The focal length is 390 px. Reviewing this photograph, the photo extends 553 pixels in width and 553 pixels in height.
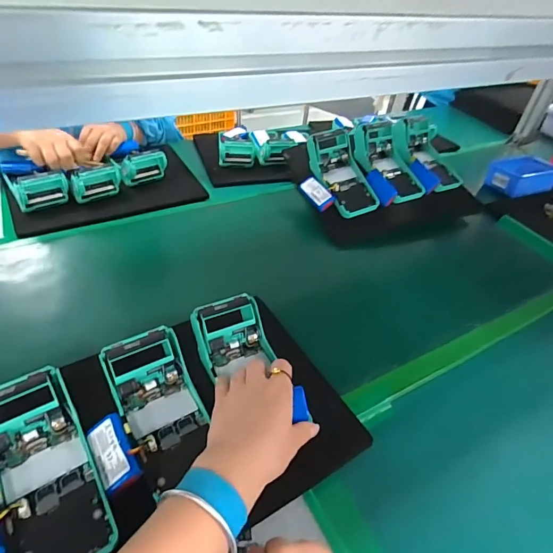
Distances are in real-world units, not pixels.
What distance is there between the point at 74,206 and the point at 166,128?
340 millimetres

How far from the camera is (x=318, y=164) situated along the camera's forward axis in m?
0.739

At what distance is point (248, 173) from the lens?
0.908m

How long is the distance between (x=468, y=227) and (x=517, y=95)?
583mm

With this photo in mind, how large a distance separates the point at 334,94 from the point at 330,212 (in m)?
0.449

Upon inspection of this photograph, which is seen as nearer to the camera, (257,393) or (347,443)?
(257,393)

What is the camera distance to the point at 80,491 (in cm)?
34.4

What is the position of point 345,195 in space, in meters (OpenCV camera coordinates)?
(0.130, -0.151, 0.739)

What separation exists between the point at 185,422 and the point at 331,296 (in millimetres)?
311

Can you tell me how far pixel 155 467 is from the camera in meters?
0.370

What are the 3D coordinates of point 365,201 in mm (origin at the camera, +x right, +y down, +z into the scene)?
(166, -140, 733)

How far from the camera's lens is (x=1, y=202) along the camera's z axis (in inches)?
27.75

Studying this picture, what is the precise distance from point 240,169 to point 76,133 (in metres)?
0.347

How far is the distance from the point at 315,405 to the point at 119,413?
0.208 metres

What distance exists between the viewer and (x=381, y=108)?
2.097 m

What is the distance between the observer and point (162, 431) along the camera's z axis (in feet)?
1.292

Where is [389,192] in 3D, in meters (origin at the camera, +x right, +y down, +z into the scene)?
(0.208, -0.154, 0.725)

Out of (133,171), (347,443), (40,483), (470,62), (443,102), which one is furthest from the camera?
(443,102)

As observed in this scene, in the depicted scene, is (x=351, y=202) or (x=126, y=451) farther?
(x=351, y=202)

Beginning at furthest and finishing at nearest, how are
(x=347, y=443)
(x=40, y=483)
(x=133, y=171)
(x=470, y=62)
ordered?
(x=133, y=171) > (x=347, y=443) > (x=40, y=483) > (x=470, y=62)

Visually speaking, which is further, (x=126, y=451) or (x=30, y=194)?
(x=30, y=194)

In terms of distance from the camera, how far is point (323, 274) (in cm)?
65.7

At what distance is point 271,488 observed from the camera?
387mm
